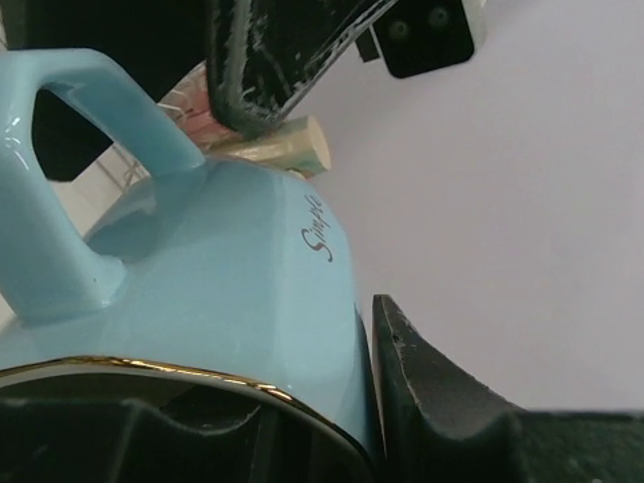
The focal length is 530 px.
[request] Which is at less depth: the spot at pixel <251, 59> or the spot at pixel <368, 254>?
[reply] the spot at pixel <251, 59>
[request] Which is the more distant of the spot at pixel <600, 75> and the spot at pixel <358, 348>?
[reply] the spot at pixel <600, 75>
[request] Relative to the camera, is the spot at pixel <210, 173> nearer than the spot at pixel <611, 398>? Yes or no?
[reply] yes
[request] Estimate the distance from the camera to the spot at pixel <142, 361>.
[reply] approximately 7.9 cm
